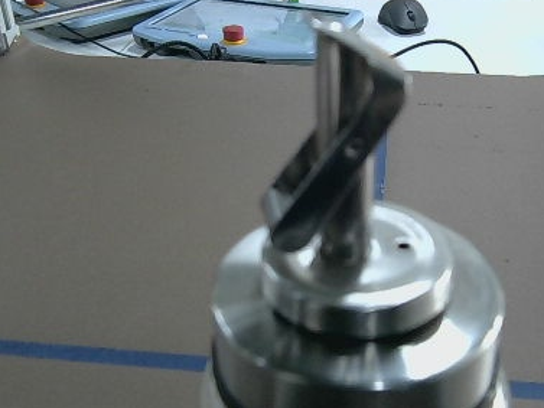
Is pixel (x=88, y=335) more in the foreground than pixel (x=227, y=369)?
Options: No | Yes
No
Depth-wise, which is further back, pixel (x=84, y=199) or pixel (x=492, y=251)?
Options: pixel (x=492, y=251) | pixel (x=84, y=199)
pixel (x=84, y=199)
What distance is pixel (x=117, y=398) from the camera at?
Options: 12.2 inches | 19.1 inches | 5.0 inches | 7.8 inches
12.2 inches
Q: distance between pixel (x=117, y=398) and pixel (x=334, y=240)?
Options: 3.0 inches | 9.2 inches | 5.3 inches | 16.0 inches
9.2 inches
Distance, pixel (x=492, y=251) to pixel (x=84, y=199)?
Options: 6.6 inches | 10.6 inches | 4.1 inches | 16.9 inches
10.6 inches
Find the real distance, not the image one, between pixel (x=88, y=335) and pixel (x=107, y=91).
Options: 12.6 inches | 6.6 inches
12.6 inches
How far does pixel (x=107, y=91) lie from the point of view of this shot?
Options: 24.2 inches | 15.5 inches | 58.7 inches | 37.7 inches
24.2 inches
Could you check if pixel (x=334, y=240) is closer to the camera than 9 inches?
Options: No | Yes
Yes
